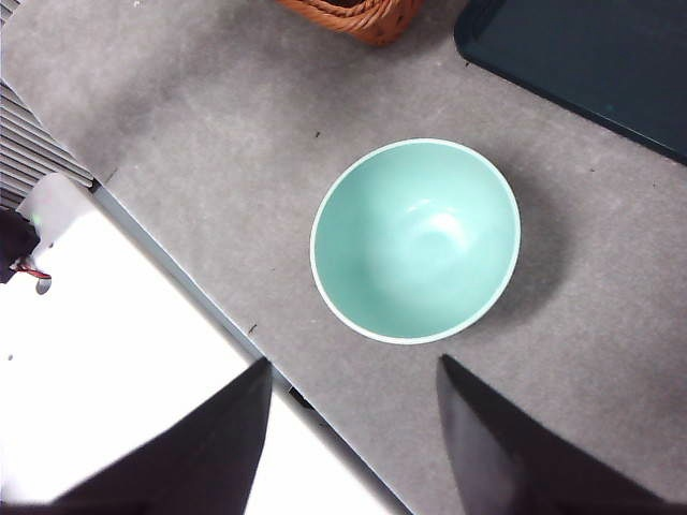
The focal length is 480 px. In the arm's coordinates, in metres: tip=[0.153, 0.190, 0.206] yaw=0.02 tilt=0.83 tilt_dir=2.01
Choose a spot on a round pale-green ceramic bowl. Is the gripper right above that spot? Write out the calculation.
Round pale-green ceramic bowl: at (418, 239)
Where the gripper would land: (480, 413)
Gap right in the image ≈ -0.030 m
Gap up in the image ≈ 0.111 m
Image right, in the arm's axes = (cos(yaw), sin(yaw)) = (cos(0.02), sin(0.02)) = (1.000, 0.020)
Image up, in the arm's axes = (-sin(yaw), cos(yaw)) = (-0.020, 1.000)
Move = gap right * image right + gap up * image up = -0.030 * (1.000, 0.020) + 0.111 * (-0.020, 1.000) = (-0.032, 0.110) m
New position = tip + move = (0.153, 0.190) + (-0.032, 0.110) = (0.121, 0.300) m
Length of the move = sqrt((-0.032)^2 + 0.110^2) = 0.115 m
Lined up (within 0.02 m)? 0.115 >= 0.02, so no
